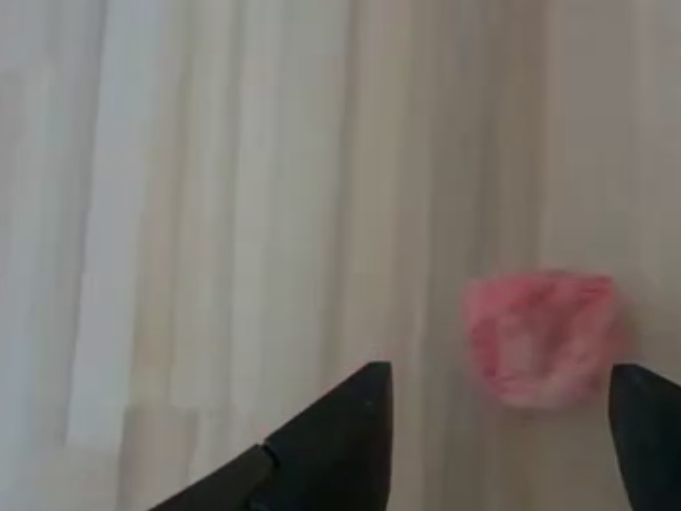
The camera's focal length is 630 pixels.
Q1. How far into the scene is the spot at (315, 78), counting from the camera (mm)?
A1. 170 mm

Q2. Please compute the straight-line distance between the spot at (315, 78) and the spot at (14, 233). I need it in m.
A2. 0.12 m

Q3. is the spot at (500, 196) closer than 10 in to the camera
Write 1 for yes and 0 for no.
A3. 1

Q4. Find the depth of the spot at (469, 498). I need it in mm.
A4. 128 mm

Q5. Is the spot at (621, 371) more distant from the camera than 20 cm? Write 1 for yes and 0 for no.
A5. 0

